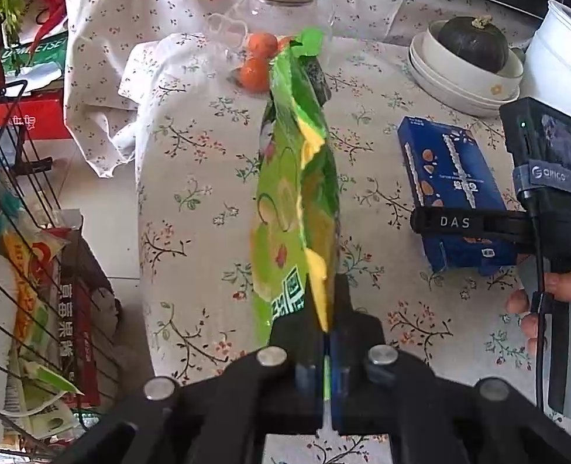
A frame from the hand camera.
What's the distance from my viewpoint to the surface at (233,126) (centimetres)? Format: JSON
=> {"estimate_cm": 35.4}
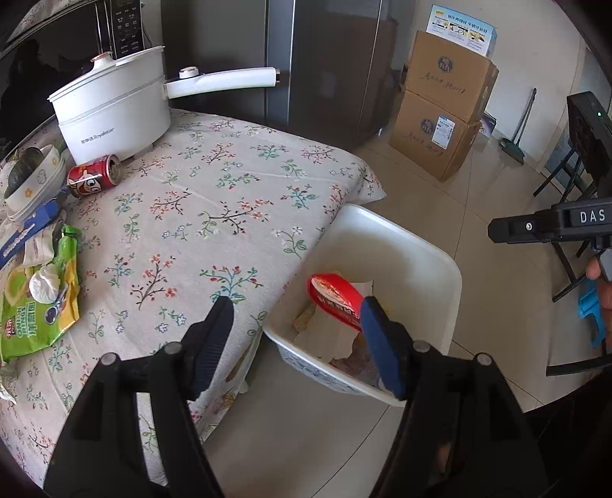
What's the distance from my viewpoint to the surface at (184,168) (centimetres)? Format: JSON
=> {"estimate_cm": 29.9}
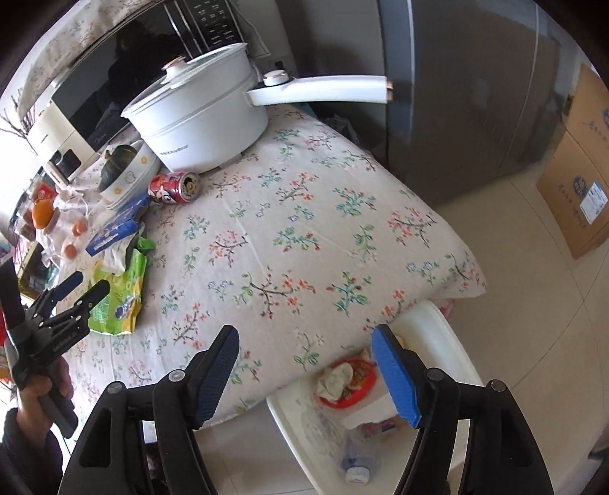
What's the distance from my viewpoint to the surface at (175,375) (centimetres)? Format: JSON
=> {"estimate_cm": 6.9}
